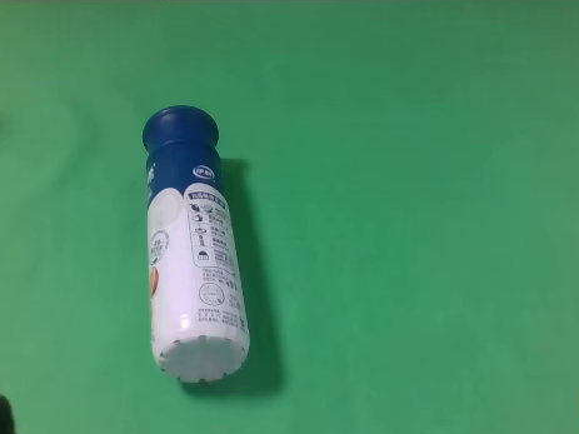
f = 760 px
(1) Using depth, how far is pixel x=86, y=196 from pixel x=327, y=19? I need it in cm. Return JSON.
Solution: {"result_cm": 26.7}
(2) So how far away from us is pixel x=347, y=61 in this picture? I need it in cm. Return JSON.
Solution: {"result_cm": 59.9}
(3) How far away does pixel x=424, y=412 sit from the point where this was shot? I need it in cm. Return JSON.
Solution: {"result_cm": 38.9}
